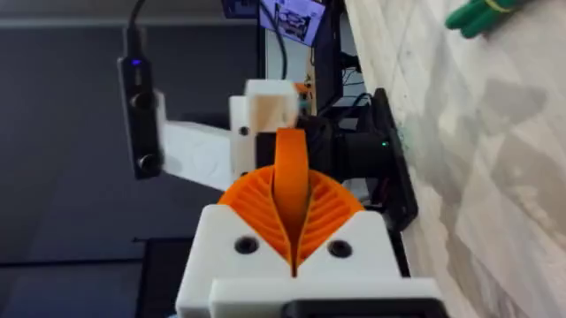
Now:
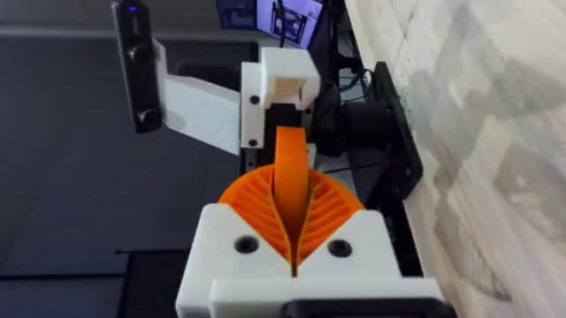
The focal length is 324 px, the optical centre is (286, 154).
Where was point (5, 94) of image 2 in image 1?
[18, 87]
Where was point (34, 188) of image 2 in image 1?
[52, 179]
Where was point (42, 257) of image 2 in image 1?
[65, 245]
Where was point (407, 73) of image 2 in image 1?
[404, 109]
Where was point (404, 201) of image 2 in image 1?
[402, 233]
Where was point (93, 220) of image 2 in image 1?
[110, 209]
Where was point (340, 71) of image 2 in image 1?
[344, 71]
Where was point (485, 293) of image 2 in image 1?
out of view
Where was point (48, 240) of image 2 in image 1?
[69, 229]
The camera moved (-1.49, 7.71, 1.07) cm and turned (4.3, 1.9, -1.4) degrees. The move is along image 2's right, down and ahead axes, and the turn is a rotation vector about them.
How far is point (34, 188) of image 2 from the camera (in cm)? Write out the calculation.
Match in image 1: (52, 179)
Lens distortion: small
Without the rotation = (52, 179) rotated by (-4.3, -1.9, 1.4) degrees = (32, 199)
Disparity in y = 199 − 188 = 11 px
Pixels from centre = 199 − 154 = 45 px
Depth = (focal length × move down − pixels from centre × move ahead) / disparity = (324 × 7.71 − 45 × 1.07) / 11 = (2498.04 − 48.15) / 11 = 2449.89 / 11 = 222.7 cm
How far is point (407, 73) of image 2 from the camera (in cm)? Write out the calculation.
Match in image 1: (404, 109)
Lens distortion: small
Without the rotation = (404, 109) rotated by (-4.3, -1.9, 1.4) degrees = (392, 137)
Disparity in y = 137 − 73 = 64 px
Pixels from centre = 137 − 154 = -17 px
Depth = (focal length × move down − pixels from centre × move ahead) / disparity = (324 × 7.71 − (-17) × 1.07) / 64 = (2498.04 − (-18.19)) / 64 = 2516.23 / 64 = 39.3 cm
